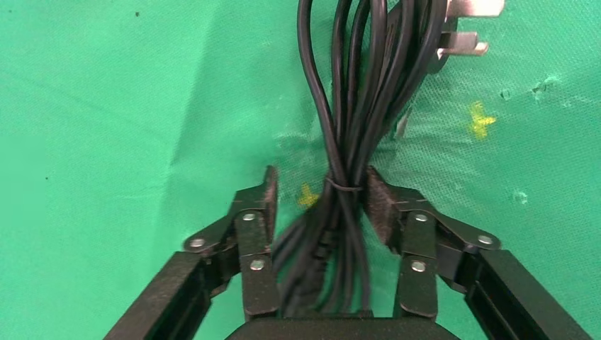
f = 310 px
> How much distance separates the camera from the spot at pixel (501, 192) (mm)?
159 mm.
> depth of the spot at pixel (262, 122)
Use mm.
187 mm.
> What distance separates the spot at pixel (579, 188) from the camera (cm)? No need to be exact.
15 cm.
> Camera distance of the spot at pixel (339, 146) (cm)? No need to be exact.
15 cm.
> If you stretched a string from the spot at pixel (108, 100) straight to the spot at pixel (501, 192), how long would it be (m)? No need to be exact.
0.25 m.
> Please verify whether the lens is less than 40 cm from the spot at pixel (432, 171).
Yes.
